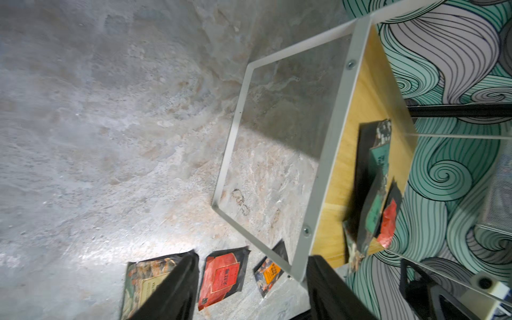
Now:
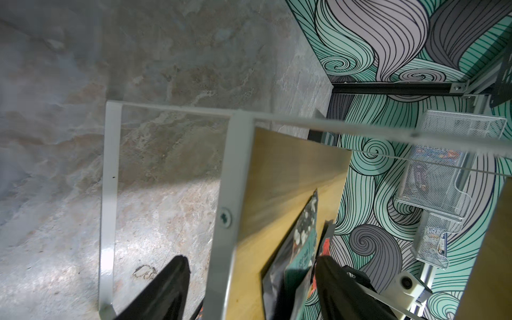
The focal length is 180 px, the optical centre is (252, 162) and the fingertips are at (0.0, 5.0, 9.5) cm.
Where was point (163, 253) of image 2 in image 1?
[250, 188]
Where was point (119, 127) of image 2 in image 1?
[249, 82]
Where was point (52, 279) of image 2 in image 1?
[200, 163]
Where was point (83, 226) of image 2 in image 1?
[220, 137]
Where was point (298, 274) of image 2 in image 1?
[376, 166]
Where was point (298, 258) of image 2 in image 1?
[378, 150]
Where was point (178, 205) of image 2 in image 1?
[265, 154]
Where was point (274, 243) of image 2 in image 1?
[366, 115]
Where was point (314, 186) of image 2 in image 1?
[389, 115]
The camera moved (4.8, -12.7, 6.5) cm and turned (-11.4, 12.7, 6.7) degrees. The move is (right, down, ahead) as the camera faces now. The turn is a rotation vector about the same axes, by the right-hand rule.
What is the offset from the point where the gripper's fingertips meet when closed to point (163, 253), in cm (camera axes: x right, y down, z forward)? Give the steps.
Same point in image 1: (250, 188)
Lens distortion: small
Corrected for the turn = (250, 188) rotated by (11.4, -12.7, -6.7) degrees = (211, 155)
Shift in y = 155 - 253 = -98 px
Pixels from centre = 155 - 162 = -7 px
Depth = (focal length * move down - pixels from centre * move ahead) / shift = (180 * (-12.7) - (-7) * 6.5) / (-98) = (-2286 - (-45.5)) / (-98) = -2240.5 / (-98) = 22.9 cm
Right of the camera ~ -11.3 cm
Down from the camera ~ 10.8 cm
Offset = (right, down, depth) - fingertips = (-11.3, 10.8, 22.9) - (0.0, 5.0, 9.5) = (-11.3, 5.8, 13.4) cm
If I closed now, would that point be between the fingertips? no
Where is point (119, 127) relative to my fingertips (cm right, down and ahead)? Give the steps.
Same point in image 1: (249, 82)
Lens distortion: small, but non-square pixels can throw off triangulation
Depth ~ 16.6 cm
Right of the camera ~ -12.4 cm
Down from the camera ~ -3.1 cm
Offset = (right, down, depth) - fingertips = (-12.4, -3.1, 16.6) - (0.0, 5.0, 9.5) = (-12.4, -8.1, 7.1) cm
If I closed now, would that point be between the fingertips? no
